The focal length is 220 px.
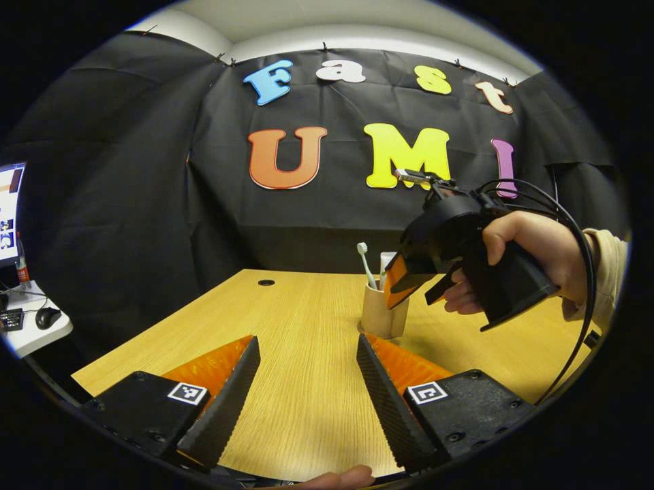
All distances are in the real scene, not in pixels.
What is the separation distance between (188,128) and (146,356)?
86.6 cm

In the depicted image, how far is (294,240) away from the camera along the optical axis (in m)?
0.713

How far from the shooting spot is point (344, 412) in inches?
6.67

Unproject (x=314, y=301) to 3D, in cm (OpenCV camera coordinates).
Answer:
(-2.8, 14.5, 48.0)

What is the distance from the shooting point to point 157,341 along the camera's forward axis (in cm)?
24.3

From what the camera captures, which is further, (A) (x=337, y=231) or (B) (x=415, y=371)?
(A) (x=337, y=231)

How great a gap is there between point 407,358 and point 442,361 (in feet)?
0.755

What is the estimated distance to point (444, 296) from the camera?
24.6 cm

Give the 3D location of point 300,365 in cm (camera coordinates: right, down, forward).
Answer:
(-3.3, 18.8, 25.6)

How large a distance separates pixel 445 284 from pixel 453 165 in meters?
0.671

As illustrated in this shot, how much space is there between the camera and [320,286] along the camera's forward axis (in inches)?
23.07

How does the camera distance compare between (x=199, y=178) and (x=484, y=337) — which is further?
(x=199, y=178)

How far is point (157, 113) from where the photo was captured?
0.456 meters

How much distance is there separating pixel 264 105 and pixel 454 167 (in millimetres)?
794

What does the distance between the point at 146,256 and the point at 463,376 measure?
78.1cm

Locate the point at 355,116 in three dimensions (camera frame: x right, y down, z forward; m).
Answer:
(0.115, -0.547, 0.678)

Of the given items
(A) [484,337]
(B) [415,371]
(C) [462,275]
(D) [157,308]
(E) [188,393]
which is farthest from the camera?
(D) [157,308]

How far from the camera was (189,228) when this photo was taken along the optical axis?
67.0cm

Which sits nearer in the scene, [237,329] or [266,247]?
[237,329]

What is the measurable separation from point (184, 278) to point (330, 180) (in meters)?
0.644

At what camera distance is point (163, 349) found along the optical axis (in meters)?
0.229

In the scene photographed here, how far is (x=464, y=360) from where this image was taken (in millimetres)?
241

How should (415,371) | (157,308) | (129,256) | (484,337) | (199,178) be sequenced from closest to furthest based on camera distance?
(415,371)
(484,337)
(129,256)
(157,308)
(199,178)
